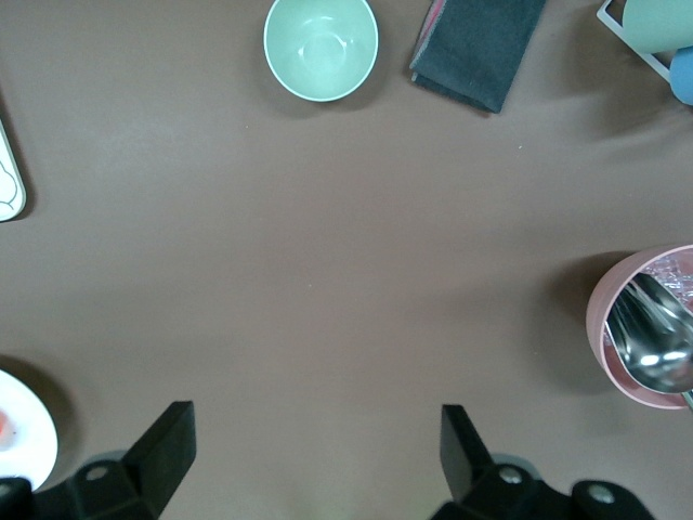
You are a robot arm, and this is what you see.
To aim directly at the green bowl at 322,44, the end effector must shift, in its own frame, up.
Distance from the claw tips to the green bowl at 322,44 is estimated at 43.9 cm.
